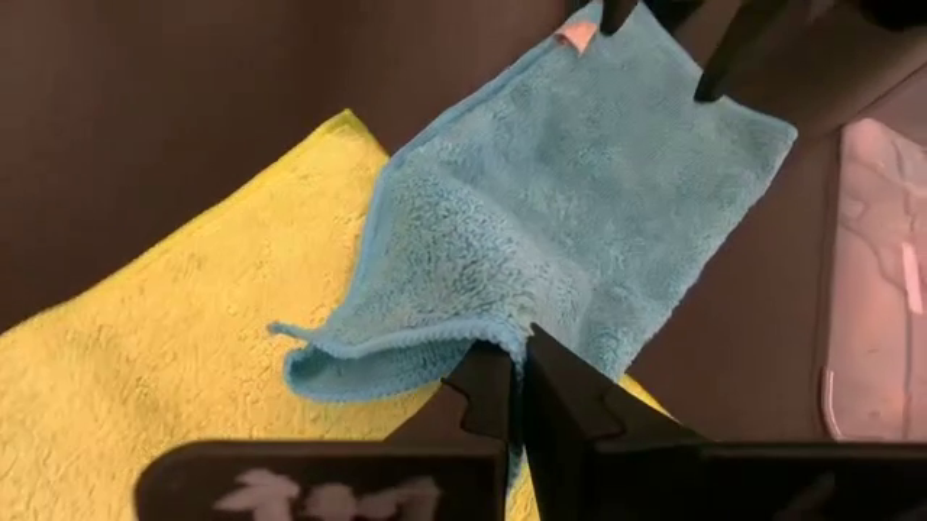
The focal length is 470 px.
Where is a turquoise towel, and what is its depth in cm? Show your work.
Location: (565, 197)
Endpoints: (406, 146), (644, 342)
Span in pixels = sqrt((644 - 406)^2 + (342 - 146)^2) = 308 px
Physical span: about 13.8 cm
Distance from the camera = focal length * physical span / span in pixels = 470 * 13.8 / 308 = 21.1 cm
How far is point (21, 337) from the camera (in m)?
0.158
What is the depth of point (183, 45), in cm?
20.8
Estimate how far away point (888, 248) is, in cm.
28.0
